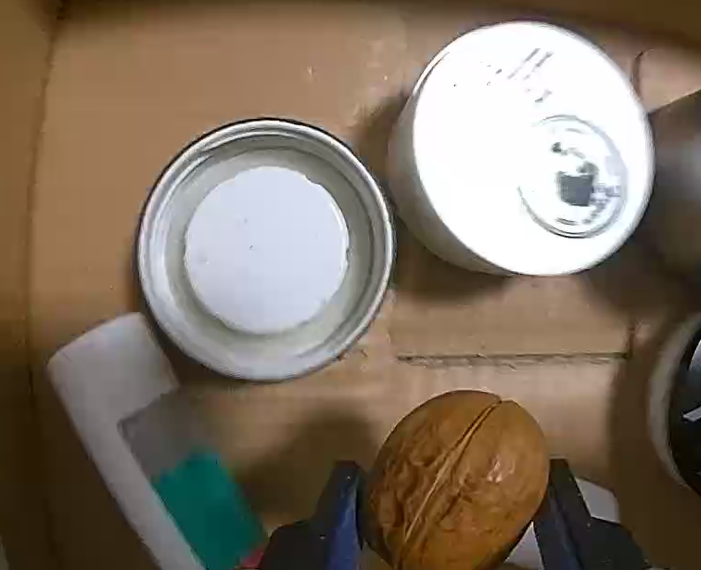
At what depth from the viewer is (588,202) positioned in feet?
0.434

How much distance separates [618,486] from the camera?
6.73 inches

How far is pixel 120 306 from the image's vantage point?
0.529ft

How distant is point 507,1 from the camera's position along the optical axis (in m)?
0.163

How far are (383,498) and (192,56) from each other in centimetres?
13.7

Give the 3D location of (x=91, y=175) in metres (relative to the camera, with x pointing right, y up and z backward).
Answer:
(-0.080, 0.034, -0.160)

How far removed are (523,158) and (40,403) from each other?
15.8 centimetres

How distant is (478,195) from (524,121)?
0.022m

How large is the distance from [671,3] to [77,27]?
7.55 inches

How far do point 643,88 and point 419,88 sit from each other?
0.307 feet

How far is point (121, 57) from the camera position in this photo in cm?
16.0

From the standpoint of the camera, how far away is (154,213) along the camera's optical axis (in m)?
0.135

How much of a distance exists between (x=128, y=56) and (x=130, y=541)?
0.151 metres

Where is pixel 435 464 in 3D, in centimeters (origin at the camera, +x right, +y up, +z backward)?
(1.5, -3.2, -9.8)

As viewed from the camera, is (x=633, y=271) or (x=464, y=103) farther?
(x=633, y=271)

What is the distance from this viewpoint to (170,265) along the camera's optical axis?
5.36 inches

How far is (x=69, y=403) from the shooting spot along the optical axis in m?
0.129

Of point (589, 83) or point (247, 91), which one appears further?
point (247, 91)

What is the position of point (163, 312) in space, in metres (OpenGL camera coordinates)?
(-0.046, -0.006, -0.134)

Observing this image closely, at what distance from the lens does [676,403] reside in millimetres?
146
